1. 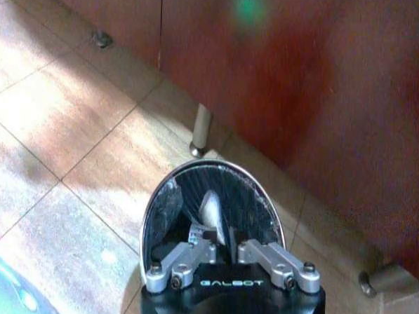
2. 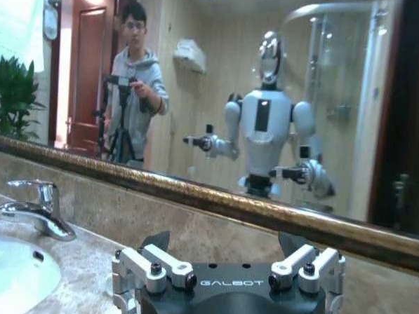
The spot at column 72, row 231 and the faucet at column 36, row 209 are 10.3 cm apart.
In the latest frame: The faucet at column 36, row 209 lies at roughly 63.1 cm from the camera.
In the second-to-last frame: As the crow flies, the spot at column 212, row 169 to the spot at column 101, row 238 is 35.8 cm.
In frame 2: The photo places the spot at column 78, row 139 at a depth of 233.3 cm.
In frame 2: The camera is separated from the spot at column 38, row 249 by 61.9 cm.
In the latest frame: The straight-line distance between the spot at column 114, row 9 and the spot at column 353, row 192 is 249.8 cm.
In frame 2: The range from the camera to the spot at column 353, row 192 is 168.5 cm.
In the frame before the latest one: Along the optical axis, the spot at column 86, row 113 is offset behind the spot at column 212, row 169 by 31.5 cm.
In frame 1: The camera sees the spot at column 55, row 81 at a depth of 75.0 cm.
